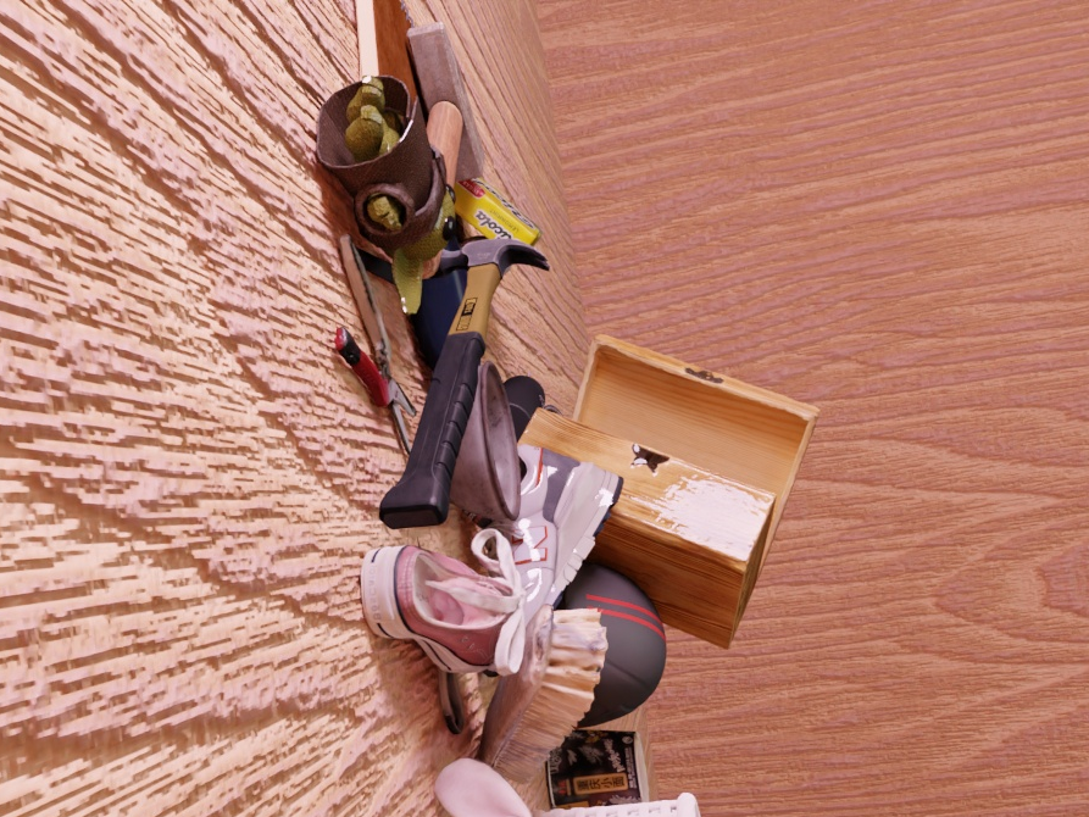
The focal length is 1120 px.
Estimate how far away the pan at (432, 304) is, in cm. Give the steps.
Edge pixels: (360, 247), (433, 367)
Real size parallel to the image plane ~ 12.6 cm
Size in pixels = sqrt((433 - 360)**2 + (367 - 247)**2) = 140 px
Depth = focal length * real size / size in pixels = 1120 * 12.6 / 140 = 100.8 cm
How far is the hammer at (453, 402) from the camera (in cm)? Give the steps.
Edge pixels: (504, 239), (387, 527)
Real size parallel to the image plane ~ 24.5 cm
Size in pixels = sqrt((504 - 387)**2 + (527 - 239)**2) = 311 px
Depth = focal length * real size / size in pixels = 1120 * 24.5 / 311 = 88.2 cm
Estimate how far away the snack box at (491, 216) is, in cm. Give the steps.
Edge pixels: (460, 181), (533, 246)
Real size parallel to the image plane ~ 11.2 cm
Size in pixels = sqrt((533 - 460)**2 + (246 - 181)**2) = 98 px
Depth = focal length * real size / size in pixels = 1120 * 11.2 / 98 = 128.0 cm
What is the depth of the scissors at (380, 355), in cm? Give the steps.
Edge pixels: (339, 246), (409, 448)
Real size parallel to the image plane ~ 16.2 cm
Size in pixels = sqrt((409 - 339)**2 + (448 - 246)**2) = 214 px
Depth = focal length * real size / size in pixels = 1120 * 16.2 / 214 = 84.8 cm
